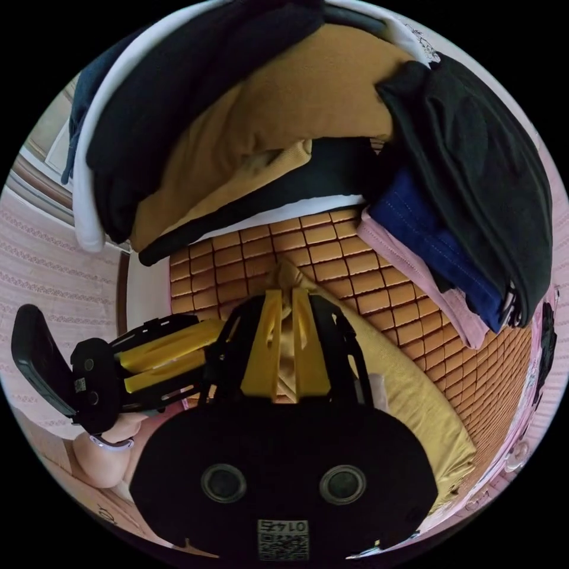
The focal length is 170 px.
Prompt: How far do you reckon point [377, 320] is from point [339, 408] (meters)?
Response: 0.151 m

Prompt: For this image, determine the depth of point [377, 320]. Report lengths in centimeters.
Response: 17.0 cm

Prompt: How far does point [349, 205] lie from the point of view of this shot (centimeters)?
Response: 19.2 cm

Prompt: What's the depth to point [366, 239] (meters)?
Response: 0.184 m

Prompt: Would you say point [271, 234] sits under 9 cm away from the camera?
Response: no

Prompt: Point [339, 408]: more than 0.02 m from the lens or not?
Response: yes

